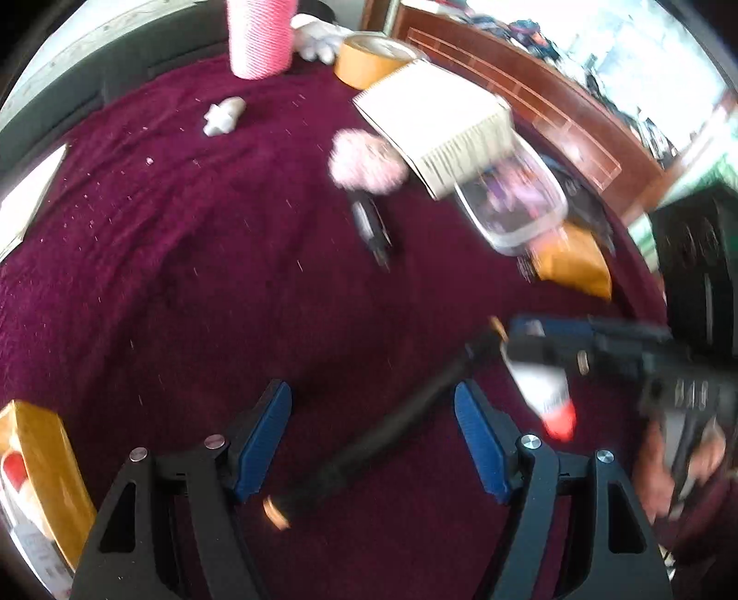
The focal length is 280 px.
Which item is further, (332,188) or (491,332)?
(332,188)

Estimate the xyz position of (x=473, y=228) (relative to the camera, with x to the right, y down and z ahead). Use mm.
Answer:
(77, -62, 195)

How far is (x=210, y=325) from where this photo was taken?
13.4 centimetres

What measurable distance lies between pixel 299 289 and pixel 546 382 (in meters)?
0.142

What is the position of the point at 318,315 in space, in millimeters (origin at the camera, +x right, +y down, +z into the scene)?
(-27, 2, 147)

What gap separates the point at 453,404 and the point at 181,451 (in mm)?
145

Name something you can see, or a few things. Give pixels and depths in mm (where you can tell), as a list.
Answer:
- maroon cloth (161, 276): 137 mm
- pink mesh bottle (260, 36)

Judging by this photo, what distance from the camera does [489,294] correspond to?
0.570 feet

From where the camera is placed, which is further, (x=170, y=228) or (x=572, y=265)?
(x=572, y=265)

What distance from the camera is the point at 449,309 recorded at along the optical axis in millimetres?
164

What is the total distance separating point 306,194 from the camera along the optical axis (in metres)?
0.179

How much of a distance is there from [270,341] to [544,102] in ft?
3.149

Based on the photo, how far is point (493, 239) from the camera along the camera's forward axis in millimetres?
176

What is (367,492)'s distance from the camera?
11.7cm

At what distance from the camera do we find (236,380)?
0.415 feet

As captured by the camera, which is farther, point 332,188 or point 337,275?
point 332,188

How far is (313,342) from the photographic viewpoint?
14.2 centimetres

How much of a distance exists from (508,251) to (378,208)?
0.322ft
